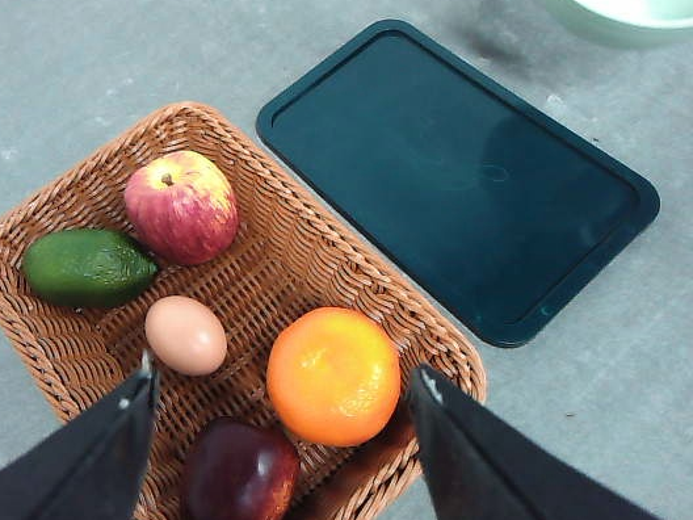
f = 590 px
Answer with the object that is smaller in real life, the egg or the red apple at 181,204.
egg
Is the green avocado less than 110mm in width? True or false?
true
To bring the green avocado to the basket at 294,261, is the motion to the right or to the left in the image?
right
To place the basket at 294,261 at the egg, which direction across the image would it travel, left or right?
left
